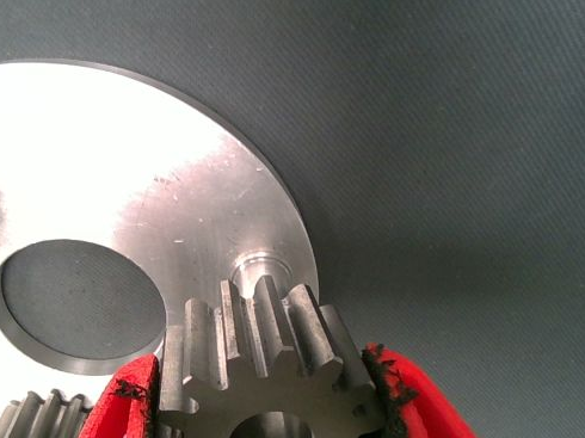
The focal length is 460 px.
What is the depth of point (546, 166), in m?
0.12
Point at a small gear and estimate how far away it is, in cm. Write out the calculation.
Location: (263, 345)
Edges: (161, 393), (377, 401)
Size in pixels = sqrt((377 - 161)**2 + (401 - 393)**2) = 216 px
Actual size ~ 3.8 cm
Depth = focal length * actual size / size in pixels = 460 * 3.8 / 216 = 8.1 cm
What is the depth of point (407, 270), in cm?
13.1
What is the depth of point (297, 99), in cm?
10.9
